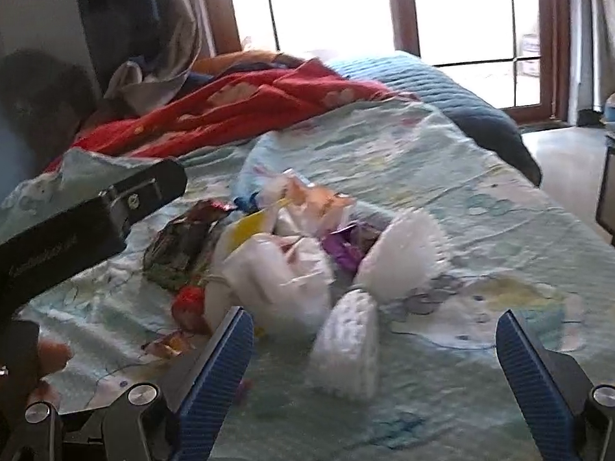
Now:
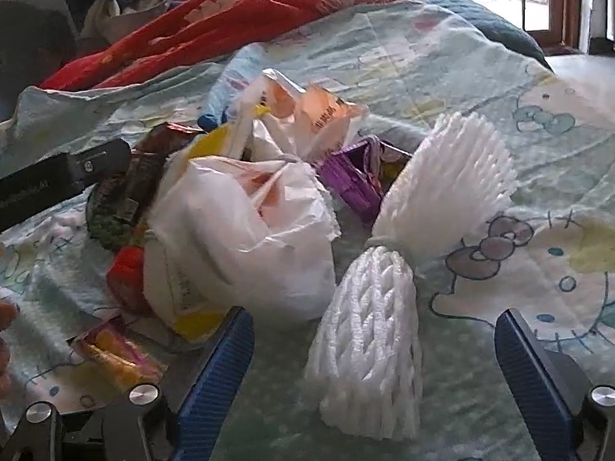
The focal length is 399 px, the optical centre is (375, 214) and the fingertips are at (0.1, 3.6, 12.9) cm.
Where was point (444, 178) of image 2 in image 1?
[399, 251]
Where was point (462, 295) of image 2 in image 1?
[410, 322]
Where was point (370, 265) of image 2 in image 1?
[350, 299]
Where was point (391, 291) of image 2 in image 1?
[361, 312]
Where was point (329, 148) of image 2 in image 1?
[329, 228]
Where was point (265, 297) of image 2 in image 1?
[290, 314]
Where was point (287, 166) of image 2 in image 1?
[301, 239]
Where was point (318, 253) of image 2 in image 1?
[321, 290]
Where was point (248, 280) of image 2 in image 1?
[282, 302]
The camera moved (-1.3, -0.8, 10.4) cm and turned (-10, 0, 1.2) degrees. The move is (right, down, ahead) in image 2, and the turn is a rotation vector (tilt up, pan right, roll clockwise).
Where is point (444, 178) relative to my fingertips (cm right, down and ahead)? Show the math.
In image 1: (399, 251)
Lens distortion: small
Without the rotation = (399, 251) rotated by (10, 0, -1.2) degrees = (399, 181)
Parallax in x = 399 - 444 = -45 px
Pixels from centre = 399 - 375 = 24 px
Depth = (focal length * move right - pixels from centre * move ahead) / parallax = (399 * (-1.3) - 24 * 10.4) / (-45) = (-518.7 - 249.6) / (-45) = -768.3 / (-45) = 17.1 cm
Right of the camera = (x - centre x) * depth / focal length = (444 - 375) * 17.1 / 399 = 3.0 cm
Down from the camera = (y - centre y) * depth / focal length = (178 - 214) * 17.1 / 399 = -1.5 cm
Offset = (right, down, depth) - fingertips = (3.0, -1.5, 17.1) - (0.1, 3.6, 12.9) = (2.9, -5.1, 4.2) cm
Is that point where the fingertips would close? no
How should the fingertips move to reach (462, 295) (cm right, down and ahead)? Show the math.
In image 1: (410, 322)
Lens distortion: small
Without the rotation = (410, 322) rotated by (10, 0, -1.2) degrees = (410, 249)
Parallax in x = 410 - 462 = -52 px
Pixels from centre = 410 - 375 = 35 px
Depth = (focal length * move right - pixels from centre * move ahead) / parallax = (399 * (-1.3) - 35 * 10.4) / (-52) = (-518.7 - 364) / (-52) = -882.7 / (-52) = 17.0 cm
Right of the camera ~ 3.9 cm
Down from the camera ~ 3.6 cm
Offset = (right, down, depth) - fingertips = (3.9, 3.6, 17.0) - (0.1, 3.6, 12.9) = (3.8, 0.0, 4.1) cm
Is that point where the fingertips would close? no
